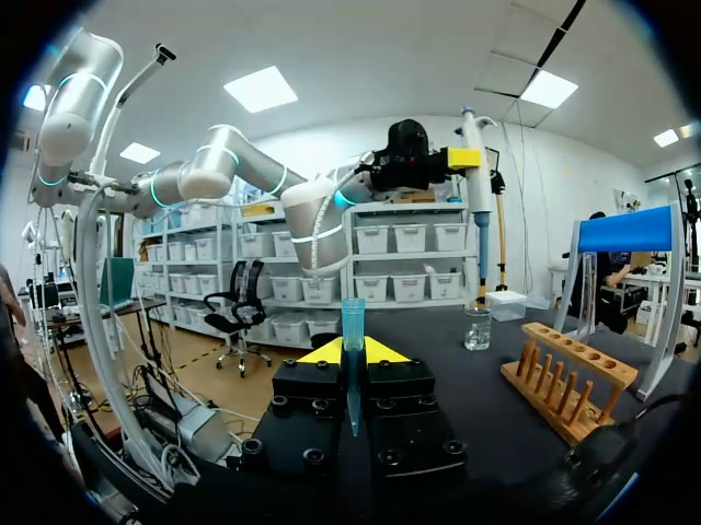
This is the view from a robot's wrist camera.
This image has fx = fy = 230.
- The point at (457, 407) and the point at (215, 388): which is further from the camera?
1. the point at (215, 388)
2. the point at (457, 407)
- 1
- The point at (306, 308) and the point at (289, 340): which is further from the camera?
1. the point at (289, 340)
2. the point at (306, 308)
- 2
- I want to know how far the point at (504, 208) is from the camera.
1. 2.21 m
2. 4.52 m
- 1
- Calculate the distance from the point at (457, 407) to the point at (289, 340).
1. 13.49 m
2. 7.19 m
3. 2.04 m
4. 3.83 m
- 3
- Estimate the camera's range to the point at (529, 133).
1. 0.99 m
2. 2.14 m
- 2
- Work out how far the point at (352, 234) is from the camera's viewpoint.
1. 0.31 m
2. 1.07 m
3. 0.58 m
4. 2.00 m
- 4
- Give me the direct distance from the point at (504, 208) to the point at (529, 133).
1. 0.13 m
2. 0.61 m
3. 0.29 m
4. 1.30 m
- 4
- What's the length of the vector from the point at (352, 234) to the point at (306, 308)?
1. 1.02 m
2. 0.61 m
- 1
